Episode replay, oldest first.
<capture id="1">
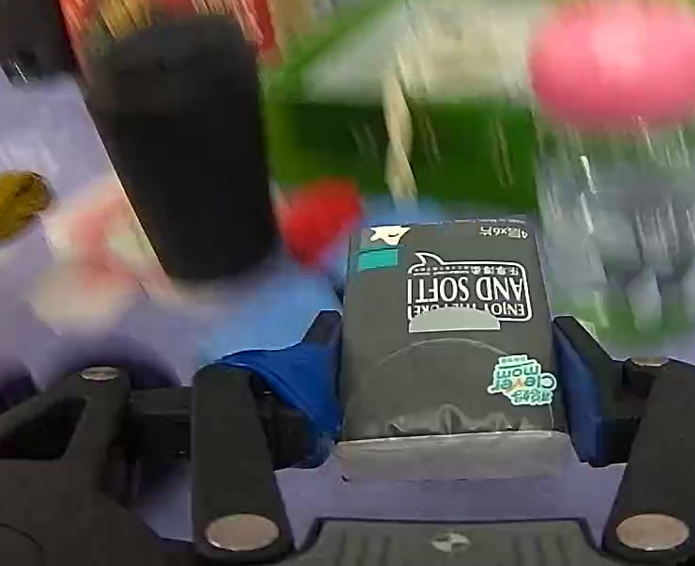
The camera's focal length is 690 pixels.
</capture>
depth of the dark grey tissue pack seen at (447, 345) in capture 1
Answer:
about 11.9 centimeters
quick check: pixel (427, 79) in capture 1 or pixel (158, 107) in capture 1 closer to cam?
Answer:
pixel (158, 107) in capture 1
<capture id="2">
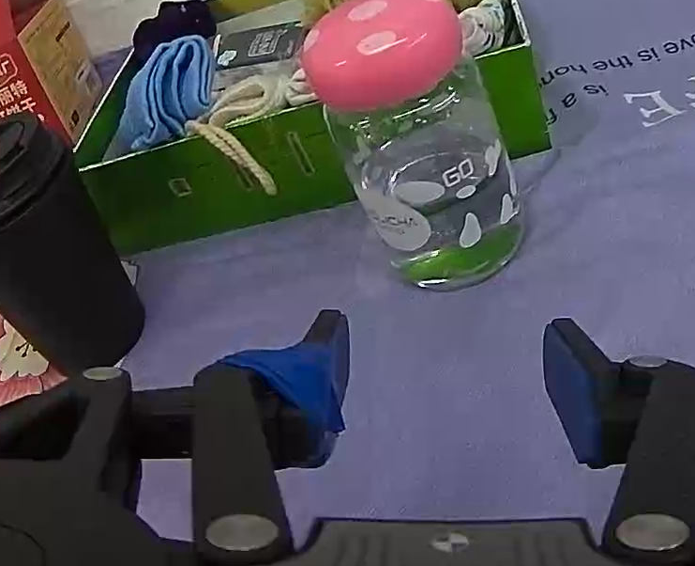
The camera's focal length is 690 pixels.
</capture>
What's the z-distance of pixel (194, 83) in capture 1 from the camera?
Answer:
about 28.2 centimeters
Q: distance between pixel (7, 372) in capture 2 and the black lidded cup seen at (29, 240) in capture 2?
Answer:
about 11.8 centimeters
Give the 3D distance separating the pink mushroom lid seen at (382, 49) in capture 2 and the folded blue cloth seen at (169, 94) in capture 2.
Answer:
about 15.7 centimeters
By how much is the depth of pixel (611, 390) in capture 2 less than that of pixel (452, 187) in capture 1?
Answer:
26.0 centimeters
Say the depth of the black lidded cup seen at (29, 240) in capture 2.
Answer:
about 30.1 centimeters
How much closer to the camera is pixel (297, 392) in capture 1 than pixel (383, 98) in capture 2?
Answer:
15.4 centimeters
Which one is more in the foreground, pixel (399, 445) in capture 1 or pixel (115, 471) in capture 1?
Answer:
pixel (115, 471) in capture 1
